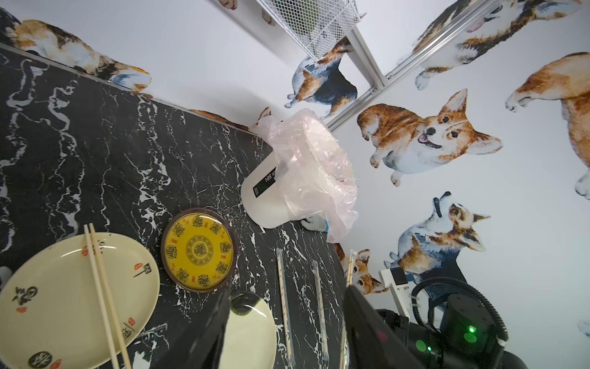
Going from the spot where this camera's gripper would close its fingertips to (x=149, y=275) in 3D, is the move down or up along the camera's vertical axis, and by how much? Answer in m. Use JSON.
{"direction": "down", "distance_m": 0.083}

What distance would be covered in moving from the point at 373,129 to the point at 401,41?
273 mm

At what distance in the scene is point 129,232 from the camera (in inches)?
12.93

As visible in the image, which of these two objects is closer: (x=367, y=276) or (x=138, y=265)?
(x=138, y=265)

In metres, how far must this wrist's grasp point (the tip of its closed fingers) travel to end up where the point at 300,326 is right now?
0.026

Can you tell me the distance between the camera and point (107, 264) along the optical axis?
0.287 m

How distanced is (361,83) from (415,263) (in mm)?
615

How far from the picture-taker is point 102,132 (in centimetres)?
36.8

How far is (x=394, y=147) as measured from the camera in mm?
752

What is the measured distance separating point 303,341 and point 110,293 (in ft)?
1.109

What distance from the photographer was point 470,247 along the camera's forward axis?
1.956ft

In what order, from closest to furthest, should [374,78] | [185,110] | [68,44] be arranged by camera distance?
[68,44] < [185,110] < [374,78]

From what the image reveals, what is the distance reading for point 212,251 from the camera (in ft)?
1.342

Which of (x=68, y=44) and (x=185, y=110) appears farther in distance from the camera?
(x=185, y=110)

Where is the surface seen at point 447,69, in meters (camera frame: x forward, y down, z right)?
(0.672, -0.337, 0.519)

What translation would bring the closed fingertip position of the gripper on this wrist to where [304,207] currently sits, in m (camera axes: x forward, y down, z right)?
(0.312, 0.000, 0.032)

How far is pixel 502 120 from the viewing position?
0.582 m

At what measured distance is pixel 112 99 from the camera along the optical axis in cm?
41.3

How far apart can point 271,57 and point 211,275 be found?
1.693 feet

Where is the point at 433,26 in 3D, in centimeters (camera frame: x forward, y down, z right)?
(64.4, -45.0, 45.4)

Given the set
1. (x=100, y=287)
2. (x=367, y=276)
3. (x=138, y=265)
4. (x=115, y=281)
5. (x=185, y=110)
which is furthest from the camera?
(x=367, y=276)

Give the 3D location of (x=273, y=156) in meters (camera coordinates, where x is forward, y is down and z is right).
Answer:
(0.486, -0.053, -0.036)

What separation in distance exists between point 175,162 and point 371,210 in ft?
2.190

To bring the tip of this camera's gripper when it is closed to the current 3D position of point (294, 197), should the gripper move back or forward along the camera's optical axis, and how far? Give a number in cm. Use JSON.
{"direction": "forward", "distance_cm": 31.1}

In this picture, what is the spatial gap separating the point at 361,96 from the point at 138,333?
0.887m

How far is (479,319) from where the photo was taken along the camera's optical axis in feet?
1.018

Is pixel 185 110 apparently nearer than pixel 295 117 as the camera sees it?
No
